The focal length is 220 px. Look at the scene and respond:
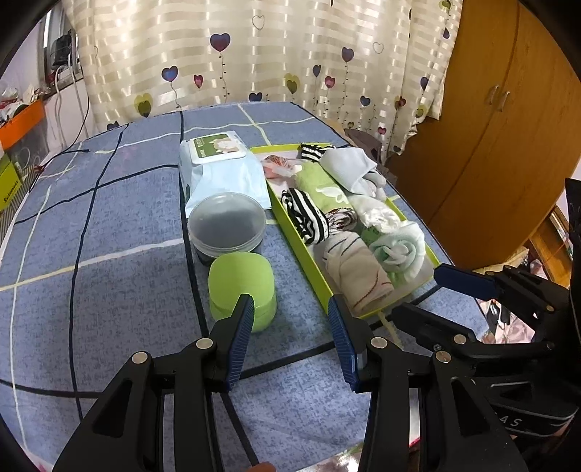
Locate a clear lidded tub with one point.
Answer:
(227,222)

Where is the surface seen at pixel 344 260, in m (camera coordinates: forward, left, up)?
(0.200, -0.051, -0.016)

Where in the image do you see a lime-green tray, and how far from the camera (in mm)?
(301, 251), 222 mm

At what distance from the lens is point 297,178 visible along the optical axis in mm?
286

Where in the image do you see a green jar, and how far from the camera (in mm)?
[242,280], 155 mm

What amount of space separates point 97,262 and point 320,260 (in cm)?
26.8

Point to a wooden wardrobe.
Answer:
(490,127)

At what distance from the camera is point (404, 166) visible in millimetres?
979

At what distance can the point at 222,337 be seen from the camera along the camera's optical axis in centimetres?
8.2

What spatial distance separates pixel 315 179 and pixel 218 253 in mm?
165

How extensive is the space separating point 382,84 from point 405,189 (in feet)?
1.805

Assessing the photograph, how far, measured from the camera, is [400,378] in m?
0.057

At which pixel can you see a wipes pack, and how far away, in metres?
(222,171), 0.222 metres

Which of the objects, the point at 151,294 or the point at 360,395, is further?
the point at 151,294

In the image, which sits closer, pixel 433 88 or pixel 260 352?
pixel 260 352

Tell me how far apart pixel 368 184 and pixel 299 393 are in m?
0.245

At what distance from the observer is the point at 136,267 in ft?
0.669

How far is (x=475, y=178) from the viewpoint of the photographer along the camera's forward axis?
25.66 inches

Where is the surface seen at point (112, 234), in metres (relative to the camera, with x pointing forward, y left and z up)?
(0.224, 0.229, 0.013)

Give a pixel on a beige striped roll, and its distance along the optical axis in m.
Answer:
(360, 272), 0.193 m

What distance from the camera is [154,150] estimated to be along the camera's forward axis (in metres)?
0.350

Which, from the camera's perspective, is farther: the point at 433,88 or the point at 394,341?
the point at 433,88

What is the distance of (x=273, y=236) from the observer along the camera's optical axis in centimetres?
25.7
